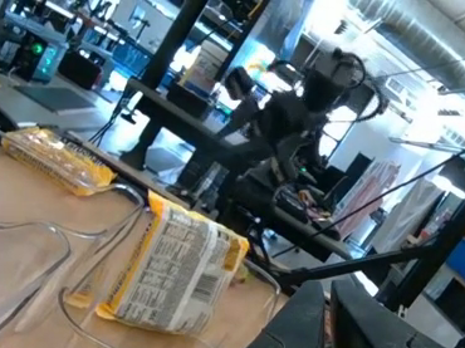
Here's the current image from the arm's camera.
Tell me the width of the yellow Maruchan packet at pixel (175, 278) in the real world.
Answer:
9.3 centimetres.
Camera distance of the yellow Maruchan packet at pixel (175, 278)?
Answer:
37.0 centimetres.
